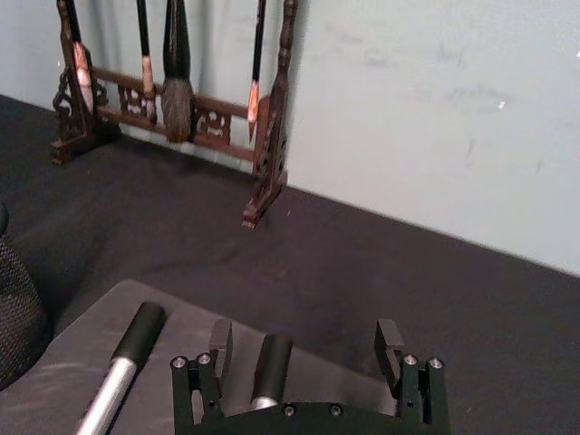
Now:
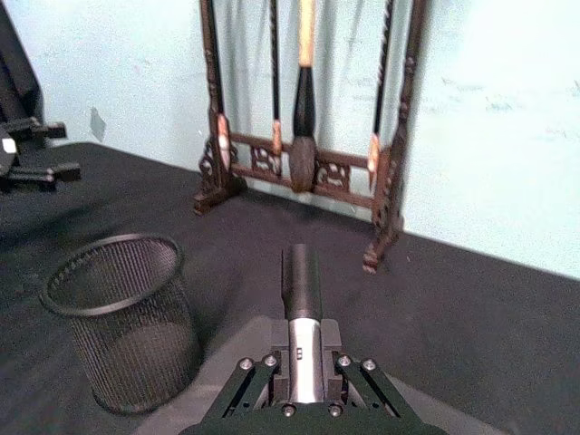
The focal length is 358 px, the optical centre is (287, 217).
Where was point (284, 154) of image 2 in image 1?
[157, 97]
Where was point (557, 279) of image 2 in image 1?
[417, 230]
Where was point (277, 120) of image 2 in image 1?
[147, 56]
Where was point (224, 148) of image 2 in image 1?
[84, 84]
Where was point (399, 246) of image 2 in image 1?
[281, 201]
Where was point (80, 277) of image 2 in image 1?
out of view
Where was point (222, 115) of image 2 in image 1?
[78, 44]
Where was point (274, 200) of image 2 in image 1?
[152, 150]
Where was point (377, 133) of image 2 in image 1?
[256, 80]
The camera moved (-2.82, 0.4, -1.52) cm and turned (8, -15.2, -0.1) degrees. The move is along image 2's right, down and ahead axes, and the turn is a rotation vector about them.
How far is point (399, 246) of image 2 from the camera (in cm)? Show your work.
Same point in image 1: (281, 201)
Lens distortion: small
With the camera's turn undone = (281, 201) rotated by (-8, 15.2, 0.1) degrees = (378, 252)
Parallax in x = 378 - 399 = -21 px
Pixels from centre = 378 - 287 = 91 px
Depth = (focal length * move right - pixels from centre * move ahead) / parallax = (358 * (-2.82) - 91 * (-1.52)) / (-21) = (-1009.56 - (-138.32)) / (-21) = -871.24 / (-21) = 41.5 cm
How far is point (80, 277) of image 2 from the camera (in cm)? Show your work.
Same point in image 1: out of view, so can't triangulate
Estimated depth ~ 25.4 cm
